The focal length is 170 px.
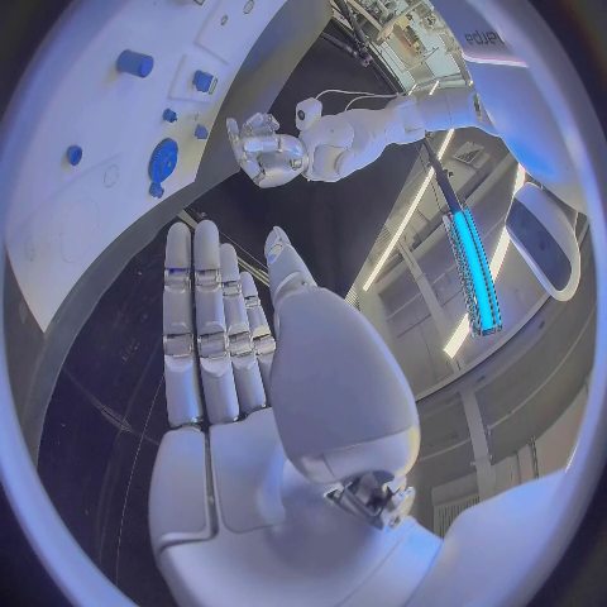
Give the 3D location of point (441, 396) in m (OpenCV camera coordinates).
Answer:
(1.418, 0.732, 1.217)

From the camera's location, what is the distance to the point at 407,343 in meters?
2.486

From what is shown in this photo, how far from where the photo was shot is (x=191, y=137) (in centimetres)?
23.2

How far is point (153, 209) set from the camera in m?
0.247

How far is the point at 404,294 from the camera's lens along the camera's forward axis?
269.4cm

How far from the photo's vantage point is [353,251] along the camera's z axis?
1374mm

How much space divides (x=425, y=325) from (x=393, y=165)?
6.950 feet

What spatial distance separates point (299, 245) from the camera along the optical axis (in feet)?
4.066

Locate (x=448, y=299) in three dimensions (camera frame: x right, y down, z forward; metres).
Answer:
(2.476, -0.053, 2.148)

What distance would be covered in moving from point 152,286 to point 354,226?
4.639 ft

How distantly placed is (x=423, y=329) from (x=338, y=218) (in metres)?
2.216

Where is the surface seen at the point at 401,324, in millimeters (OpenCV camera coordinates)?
(1826, 297, 2653)

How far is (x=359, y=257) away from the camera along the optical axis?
1.413 m

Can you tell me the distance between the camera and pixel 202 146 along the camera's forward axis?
0.292m

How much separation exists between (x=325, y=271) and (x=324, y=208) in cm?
41.3

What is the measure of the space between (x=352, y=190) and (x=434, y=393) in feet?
5.547

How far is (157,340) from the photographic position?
0.651 m
